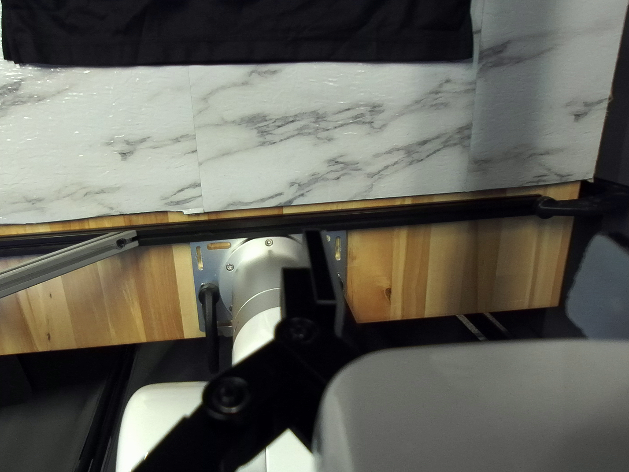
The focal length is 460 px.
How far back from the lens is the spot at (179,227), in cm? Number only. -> 52.2
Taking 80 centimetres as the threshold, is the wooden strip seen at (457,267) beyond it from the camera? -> nope
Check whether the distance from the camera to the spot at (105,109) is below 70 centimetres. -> yep
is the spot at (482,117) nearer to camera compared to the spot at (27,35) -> nope
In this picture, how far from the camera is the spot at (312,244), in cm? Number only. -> 13.6
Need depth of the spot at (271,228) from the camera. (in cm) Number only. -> 54.0
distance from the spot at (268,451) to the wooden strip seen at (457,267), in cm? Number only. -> 40.3
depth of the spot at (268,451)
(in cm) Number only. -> 27.7
